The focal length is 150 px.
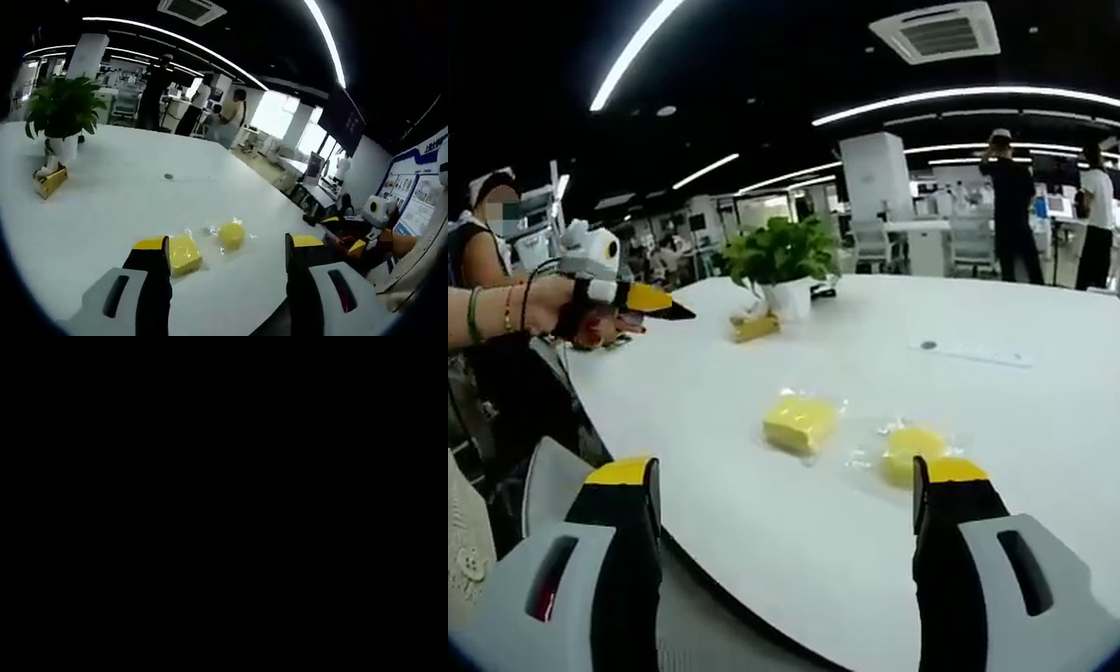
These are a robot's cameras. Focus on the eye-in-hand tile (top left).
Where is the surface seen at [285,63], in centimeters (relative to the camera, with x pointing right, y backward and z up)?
(152.5, -293.4, 272.0)

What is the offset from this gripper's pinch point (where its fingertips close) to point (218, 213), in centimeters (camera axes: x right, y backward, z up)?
(-2.9, -39.5, -11.6)

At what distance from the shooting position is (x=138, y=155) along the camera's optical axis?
2.059ft

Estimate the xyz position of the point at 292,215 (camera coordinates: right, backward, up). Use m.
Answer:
(0.367, -0.735, -0.263)

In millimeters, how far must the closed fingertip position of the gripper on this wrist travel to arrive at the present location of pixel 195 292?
253

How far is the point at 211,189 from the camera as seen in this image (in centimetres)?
65.2

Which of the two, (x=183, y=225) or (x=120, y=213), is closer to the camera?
(x=120, y=213)

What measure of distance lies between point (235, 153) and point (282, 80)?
300.0 centimetres

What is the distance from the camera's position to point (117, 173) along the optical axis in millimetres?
443

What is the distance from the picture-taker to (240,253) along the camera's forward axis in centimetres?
38.9

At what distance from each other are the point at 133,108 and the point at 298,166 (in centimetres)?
341.8

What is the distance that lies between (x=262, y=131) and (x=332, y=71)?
10.970 ft

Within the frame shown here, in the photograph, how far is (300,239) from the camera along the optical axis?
0.278ft

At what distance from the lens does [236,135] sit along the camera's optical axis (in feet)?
7.382

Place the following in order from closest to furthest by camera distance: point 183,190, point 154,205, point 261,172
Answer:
point 154,205 → point 183,190 → point 261,172

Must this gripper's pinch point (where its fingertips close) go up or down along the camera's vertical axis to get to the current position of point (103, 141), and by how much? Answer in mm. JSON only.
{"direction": "up", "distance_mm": 186}

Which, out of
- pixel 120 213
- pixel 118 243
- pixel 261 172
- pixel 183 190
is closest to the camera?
pixel 118 243

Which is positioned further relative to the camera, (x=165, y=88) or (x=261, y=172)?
(x=261, y=172)

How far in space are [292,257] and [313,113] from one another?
5.595 m

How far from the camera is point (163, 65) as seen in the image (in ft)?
6.716

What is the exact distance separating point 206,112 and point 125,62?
13.557ft

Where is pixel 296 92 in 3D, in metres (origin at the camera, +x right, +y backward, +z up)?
(2.329, -4.090, 2.529)

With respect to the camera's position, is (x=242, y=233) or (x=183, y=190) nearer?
(x=242, y=233)

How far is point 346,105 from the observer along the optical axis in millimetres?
710

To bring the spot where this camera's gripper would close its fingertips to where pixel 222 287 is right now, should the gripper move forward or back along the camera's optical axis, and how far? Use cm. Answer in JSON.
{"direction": "forward", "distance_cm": 14.2}

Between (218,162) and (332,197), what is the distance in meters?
1.837

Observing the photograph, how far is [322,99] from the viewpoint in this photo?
3.533m
